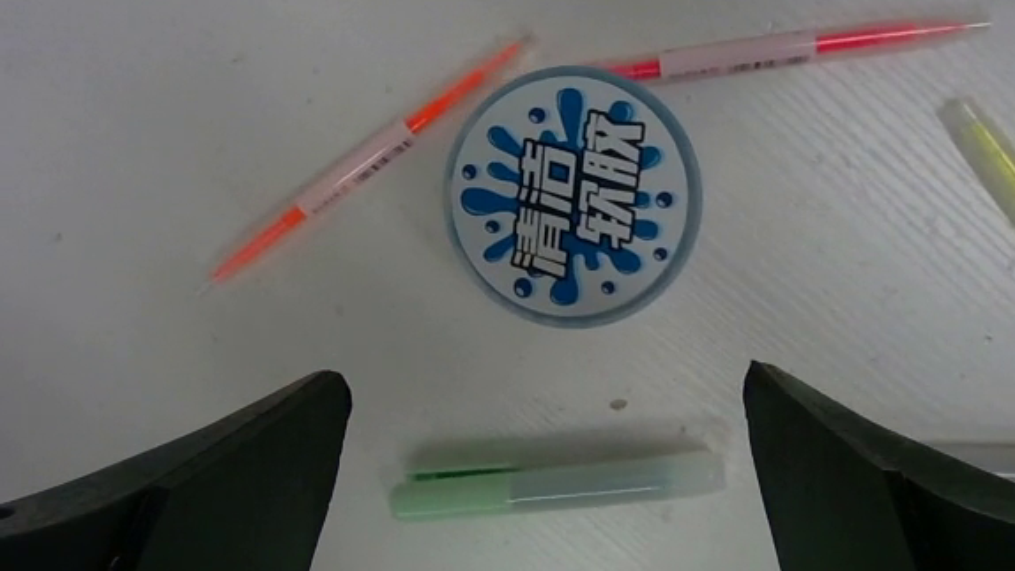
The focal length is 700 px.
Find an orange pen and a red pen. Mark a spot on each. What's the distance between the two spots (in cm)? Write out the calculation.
Orange pen: pixel (359, 165), depth ≈ 24.1 cm
Red pen: pixel (791, 48), depth ≈ 22.0 cm
Difference in the image plane ≈ 14.6 cm
Depth difference = 24.1 - 22.0 = 2.1 cm
Distance = sqrt(difference in the image plane^2 + depth difference^2) = sqrt(14.6^2 + 2.1^2) = 14.8 cm
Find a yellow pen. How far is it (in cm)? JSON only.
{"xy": [1012, 182], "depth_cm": 22.2}
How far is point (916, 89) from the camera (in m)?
0.221
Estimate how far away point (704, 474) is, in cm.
24.8
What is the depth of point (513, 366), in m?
0.250
